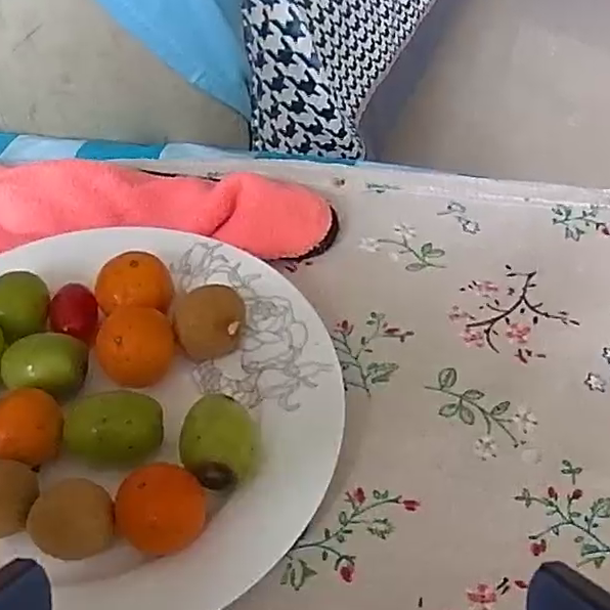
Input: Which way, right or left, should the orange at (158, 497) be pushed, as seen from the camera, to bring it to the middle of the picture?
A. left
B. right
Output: B. right
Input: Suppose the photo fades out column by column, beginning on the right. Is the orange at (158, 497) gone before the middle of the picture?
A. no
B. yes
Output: A. no
